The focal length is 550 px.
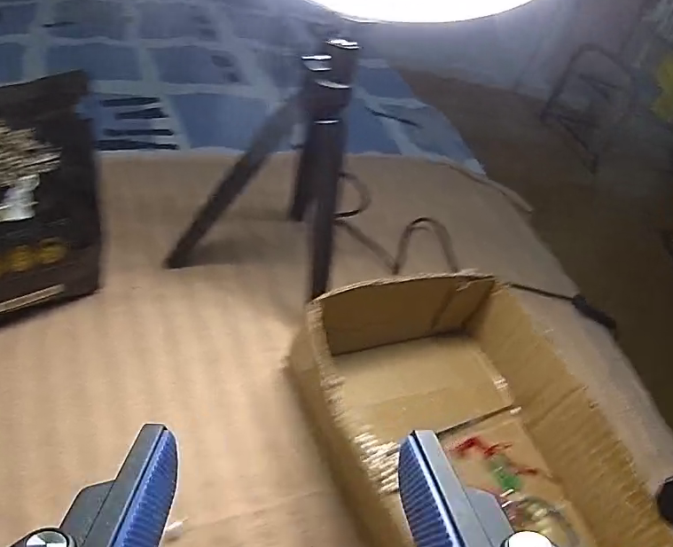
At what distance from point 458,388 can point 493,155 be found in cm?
131.0

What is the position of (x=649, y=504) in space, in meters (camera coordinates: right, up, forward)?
(0.212, -0.148, 0.296)

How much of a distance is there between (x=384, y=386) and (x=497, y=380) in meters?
0.100

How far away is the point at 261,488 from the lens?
295mm

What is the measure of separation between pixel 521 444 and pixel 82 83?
1.239ft

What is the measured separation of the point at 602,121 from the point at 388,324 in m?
2.268

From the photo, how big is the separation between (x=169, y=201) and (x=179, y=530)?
0.279m

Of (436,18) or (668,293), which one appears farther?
(668,293)

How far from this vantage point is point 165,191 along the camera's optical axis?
0.450 metres

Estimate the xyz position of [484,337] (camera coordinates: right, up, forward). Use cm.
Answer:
(11.8, -4.9, 42.0)

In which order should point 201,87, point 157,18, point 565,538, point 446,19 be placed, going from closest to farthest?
1. point 446,19
2. point 565,538
3. point 201,87
4. point 157,18

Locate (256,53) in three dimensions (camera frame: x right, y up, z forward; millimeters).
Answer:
(-113, 329, 764)

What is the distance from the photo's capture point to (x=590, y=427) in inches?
13.48

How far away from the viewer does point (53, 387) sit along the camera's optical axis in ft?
0.963

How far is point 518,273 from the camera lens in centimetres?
53.7

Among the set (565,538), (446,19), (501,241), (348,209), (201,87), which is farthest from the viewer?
(201,87)

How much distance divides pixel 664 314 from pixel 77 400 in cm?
143.1

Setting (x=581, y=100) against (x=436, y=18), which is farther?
(x=581, y=100)

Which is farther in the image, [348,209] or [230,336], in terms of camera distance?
[348,209]

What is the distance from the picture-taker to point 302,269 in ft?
1.442

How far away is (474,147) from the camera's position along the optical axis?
1.570 meters

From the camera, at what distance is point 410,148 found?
2.220 ft

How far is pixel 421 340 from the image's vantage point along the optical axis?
16.27 inches
